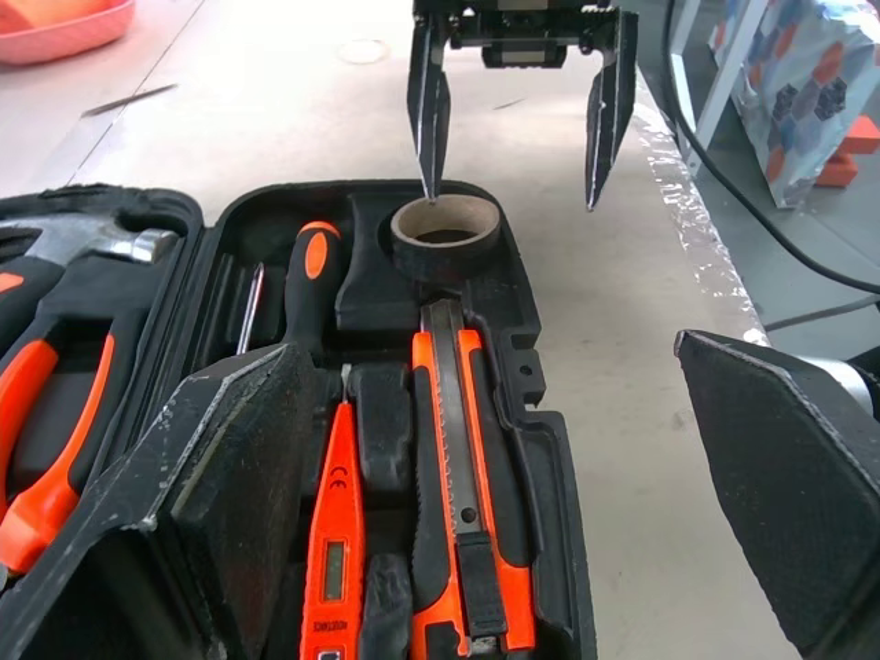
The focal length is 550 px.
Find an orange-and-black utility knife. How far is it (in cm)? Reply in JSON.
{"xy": [472, 574], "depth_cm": 16.3}
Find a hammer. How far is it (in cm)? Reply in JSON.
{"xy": [69, 237], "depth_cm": 25.4}
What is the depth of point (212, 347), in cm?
21.0
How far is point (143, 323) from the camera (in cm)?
21.6
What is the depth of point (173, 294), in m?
0.220
